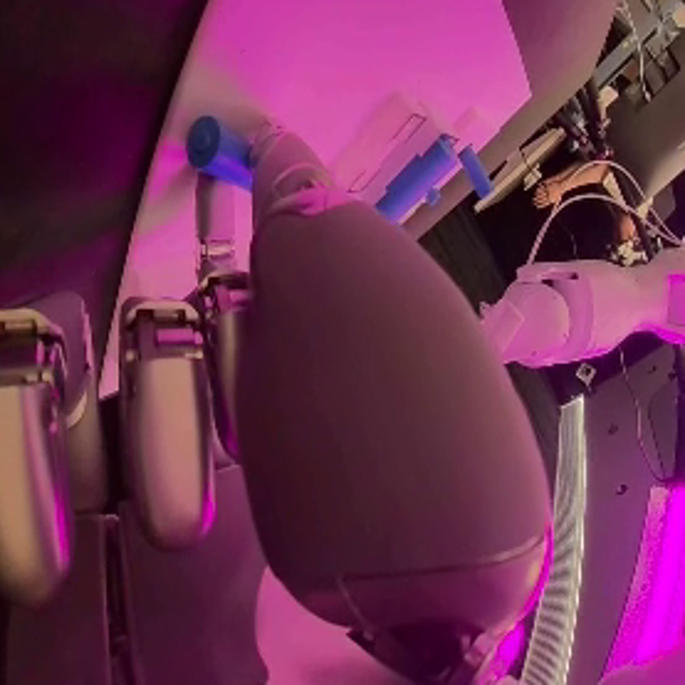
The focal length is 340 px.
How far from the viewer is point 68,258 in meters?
0.100

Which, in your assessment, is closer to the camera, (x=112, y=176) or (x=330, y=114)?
(x=112, y=176)

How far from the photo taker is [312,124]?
12.7cm

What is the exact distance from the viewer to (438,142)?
6.90 inches

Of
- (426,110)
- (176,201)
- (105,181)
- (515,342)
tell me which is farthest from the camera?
(515,342)

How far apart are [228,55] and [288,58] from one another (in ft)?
0.074

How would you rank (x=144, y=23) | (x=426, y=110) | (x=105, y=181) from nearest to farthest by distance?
(x=144, y=23) < (x=105, y=181) < (x=426, y=110)

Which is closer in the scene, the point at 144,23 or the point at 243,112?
the point at 144,23

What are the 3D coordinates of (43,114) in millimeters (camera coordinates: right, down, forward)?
(-74, -43, 52)

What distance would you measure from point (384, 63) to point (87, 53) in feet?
0.372

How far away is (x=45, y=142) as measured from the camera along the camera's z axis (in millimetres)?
58

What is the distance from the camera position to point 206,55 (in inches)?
2.67

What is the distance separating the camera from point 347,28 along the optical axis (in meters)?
0.091

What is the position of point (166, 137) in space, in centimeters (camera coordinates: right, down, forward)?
(-5.3, -4.9, 8.2)

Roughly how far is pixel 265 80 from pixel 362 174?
9.1cm

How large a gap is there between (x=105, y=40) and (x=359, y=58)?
9.1 cm

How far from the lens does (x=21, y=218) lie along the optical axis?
7.0 centimetres

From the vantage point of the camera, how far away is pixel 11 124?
46 millimetres

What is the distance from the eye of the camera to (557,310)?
0.363 m

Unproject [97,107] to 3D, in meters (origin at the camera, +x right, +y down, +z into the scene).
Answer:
(-0.064, -0.048, 0.062)

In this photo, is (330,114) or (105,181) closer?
(105,181)

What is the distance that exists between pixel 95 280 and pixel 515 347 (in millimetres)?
411

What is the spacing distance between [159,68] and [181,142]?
2.4cm
